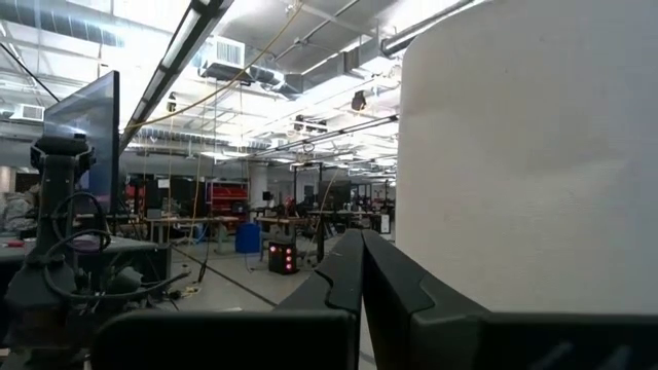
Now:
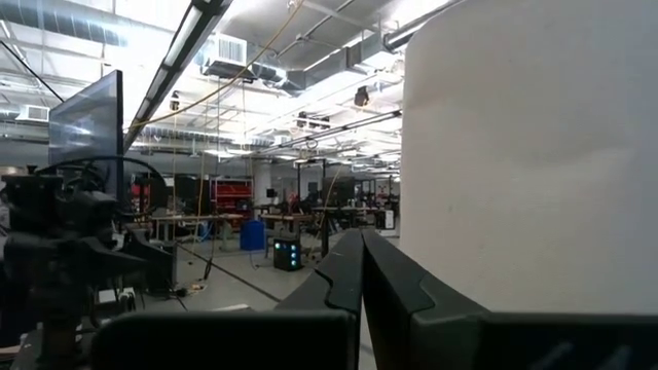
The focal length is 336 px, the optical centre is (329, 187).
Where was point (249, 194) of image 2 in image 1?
[245, 197]
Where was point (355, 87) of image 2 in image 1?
[352, 92]
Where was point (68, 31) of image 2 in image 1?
[65, 31]
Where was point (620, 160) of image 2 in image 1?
[612, 171]
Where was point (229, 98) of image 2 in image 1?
[226, 100]
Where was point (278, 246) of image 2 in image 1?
[273, 249]
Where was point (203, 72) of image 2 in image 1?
[200, 74]
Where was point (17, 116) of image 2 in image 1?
[12, 115]
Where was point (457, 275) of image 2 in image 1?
[451, 282]
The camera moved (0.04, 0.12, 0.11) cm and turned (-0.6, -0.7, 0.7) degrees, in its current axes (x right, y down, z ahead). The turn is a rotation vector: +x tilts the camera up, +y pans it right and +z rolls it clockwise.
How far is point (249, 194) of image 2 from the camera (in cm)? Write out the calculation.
Match in image 1: (245, 197)
Lens distortion: small
With the camera's turn undone = (245, 197) rotated by (0.6, 0.7, -0.7) degrees = (249, 194)
Disparity in x = 249 - 249 = 0 px, too small to triangulate
Depth by eye ≈ 540.0 cm
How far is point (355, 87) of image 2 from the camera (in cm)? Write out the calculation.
Match in image 1: (352, 92)
Lens distortion: small
With the camera's turn undone = (352, 92) rotated by (0.6, 0.7, -0.7) degrees = (355, 88)
Disparity in y = 88 - 87 = 1 px, too small to triangulate
Depth by eye ≈ 445.1 cm
